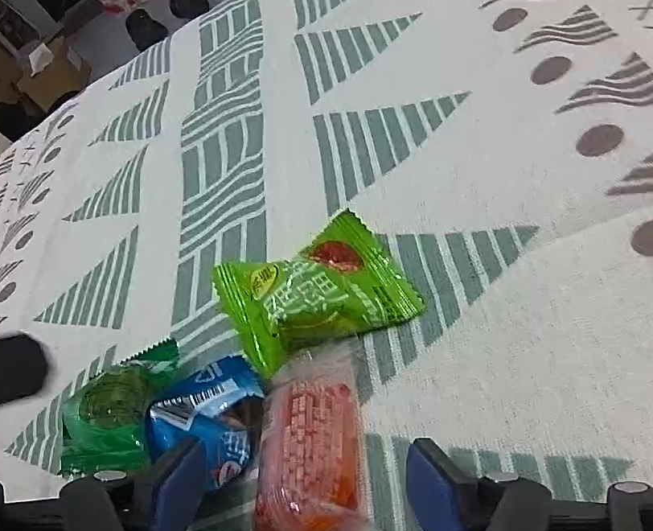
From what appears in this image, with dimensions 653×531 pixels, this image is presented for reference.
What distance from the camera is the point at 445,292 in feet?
0.630

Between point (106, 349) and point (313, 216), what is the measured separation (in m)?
0.115

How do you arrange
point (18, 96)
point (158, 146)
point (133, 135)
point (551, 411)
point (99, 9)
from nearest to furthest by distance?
1. point (551, 411)
2. point (158, 146)
3. point (133, 135)
4. point (18, 96)
5. point (99, 9)

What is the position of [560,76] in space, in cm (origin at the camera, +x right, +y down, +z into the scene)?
(9.5, -7.8, 22.2)

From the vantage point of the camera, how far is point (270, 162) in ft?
0.940

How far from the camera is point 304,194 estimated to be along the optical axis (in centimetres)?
25.7

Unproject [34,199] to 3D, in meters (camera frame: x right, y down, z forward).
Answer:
(-0.219, -0.053, 0.414)

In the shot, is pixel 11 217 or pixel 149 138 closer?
pixel 149 138

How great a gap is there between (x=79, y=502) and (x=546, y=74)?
0.226 meters

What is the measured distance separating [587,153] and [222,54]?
28.5cm

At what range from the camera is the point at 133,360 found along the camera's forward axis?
0.223m

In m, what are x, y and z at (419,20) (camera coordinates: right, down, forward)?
(0.049, -0.129, 0.296)

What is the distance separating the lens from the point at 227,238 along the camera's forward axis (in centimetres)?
26.8

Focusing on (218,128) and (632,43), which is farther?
(218,128)

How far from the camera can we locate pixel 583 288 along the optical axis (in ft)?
0.550

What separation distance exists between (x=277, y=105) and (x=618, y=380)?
0.230 metres

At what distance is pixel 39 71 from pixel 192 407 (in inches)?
79.23

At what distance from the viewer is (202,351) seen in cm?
23.2

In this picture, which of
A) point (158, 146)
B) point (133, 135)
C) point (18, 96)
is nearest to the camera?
point (158, 146)

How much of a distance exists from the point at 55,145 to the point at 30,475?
30.5 centimetres

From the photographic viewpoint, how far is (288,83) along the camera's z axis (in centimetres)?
32.4

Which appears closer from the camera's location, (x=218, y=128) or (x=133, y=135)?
(x=218, y=128)

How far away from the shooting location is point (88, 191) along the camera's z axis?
37.8 centimetres
